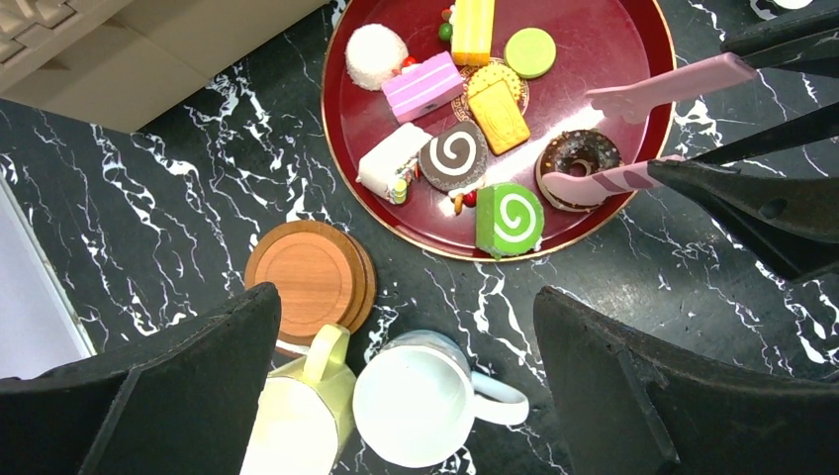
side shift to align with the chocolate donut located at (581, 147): 5.5 in to the right
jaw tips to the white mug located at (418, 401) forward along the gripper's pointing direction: 1.3 in
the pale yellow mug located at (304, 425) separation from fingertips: 7.5 in
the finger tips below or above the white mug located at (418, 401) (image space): Above
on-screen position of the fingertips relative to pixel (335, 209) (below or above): Below
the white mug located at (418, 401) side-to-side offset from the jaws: 0.3 in to the right
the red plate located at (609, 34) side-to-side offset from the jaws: 7.0 in to the right
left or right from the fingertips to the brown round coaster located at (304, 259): Left
